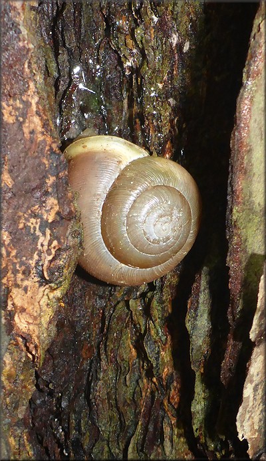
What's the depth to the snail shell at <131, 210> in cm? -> 10 cm
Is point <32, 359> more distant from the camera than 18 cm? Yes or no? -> no
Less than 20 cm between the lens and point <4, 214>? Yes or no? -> yes
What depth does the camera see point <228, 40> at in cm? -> 11 cm
